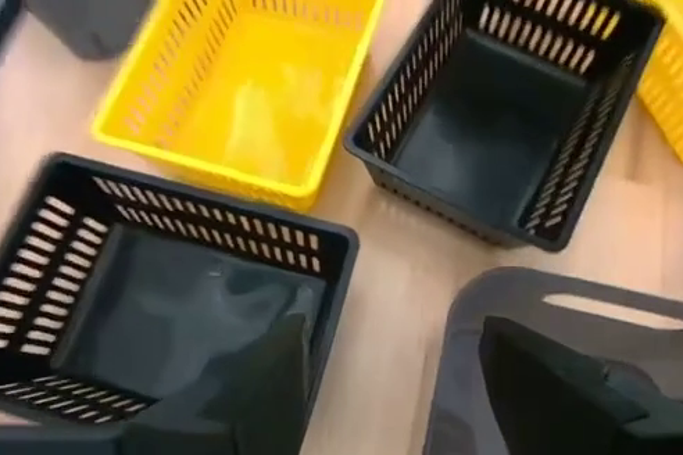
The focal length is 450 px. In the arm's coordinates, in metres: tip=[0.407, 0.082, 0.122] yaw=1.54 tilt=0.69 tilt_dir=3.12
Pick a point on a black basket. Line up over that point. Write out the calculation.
Black basket: at (154, 312)
Spot straight below the gripper: (380, 370)
Gap right in the picture ~ -0.122 m
Gap up in the picture ~ 0.029 m
Picture right, in the arm's axes = (cos(yaw), sin(yaw)) = (cos(1.54), sin(1.54)) = (0.031, 1.000)
Picture up, in the arm's axes = (-sin(yaw), cos(yaw)) = (-1.000, 0.031)
Move = gap right * picture right + gap up * picture up = -0.122 * (0.031, 1.000) + 0.029 * (-1.000, 0.031) = (-0.033, -0.121) m
Goal = tip + move = (0.407, 0.082) + (-0.033, -0.121) = (0.374, -0.039) m
Distance to move = sqrt((-0.033)**2 + (-0.121)**2) = 0.125 m
Lined up to begin with (within 0.02 m)? 0.125 >= 0.02, so no
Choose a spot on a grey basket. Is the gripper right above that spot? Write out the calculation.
Grey basket: at (583, 333)
Spot straight below the gripper: (380, 370)
Gap right in the picture ~ 0.109 m
Gap up in the picture ~ 0.019 m
Picture right, in the arm's axes = (cos(yaw), sin(yaw)) = (cos(1.54), sin(1.54)) = (0.031, 1.000)
Picture up, in the arm's axes = (-sin(yaw), cos(yaw)) = (-1.000, 0.031)
Move = gap right * picture right + gap up * picture up = 0.109 * (0.031, 1.000) + 0.019 * (-1.000, 0.031) = (-0.016, 0.110) m
Goal = tip + move = (0.407, 0.082) + (-0.016, 0.110) = (0.391, 0.192) m
Distance to move = sqrt((-0.016)**2 + 0.110**2) = 0.111 m
Lined up (within 0.02 m)? 0.111 >= 0.02, so no
